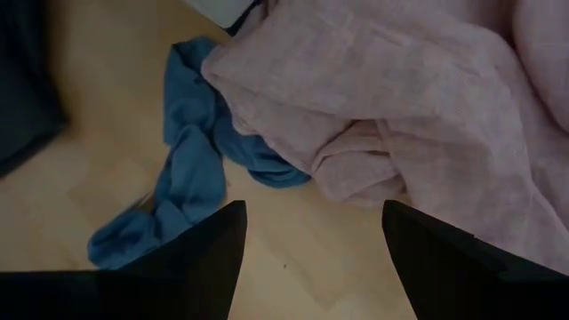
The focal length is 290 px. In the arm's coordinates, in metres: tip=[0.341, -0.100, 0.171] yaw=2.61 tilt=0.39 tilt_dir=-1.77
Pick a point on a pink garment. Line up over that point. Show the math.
Pink garment: pixel (418, 116)
Where the gripper would land: (320, 184)
Error right in the picture ≈ 0.057 m
Error up in the picture ≈ 0.045 m
Picture right, in the arm's axes = (cos(yaw), sin(yaw)) = (cos(2.61), sin(2.61)) = (-0.862, 0.507)
Picture up, in the arm's axes = (-sin(yaw), cos(yaw)) = (-0.507, -0.862)
Move = error right × picture right + error up × picture up = 0.057 × (-0.862, 0.507) + 0.045 × (-0.507, -0.862) = (-0.072, -0.010) m
Target = tip + move = (0.341, -0.100) + (-0.072, -0.010) = (0.269, -0.110) m
Length of the move = √((-0.072)² + (-0.010)²) = 0.073 m
Lined up to begin with (within 0.02 m)? 0.073 ≥ 0.02, so no
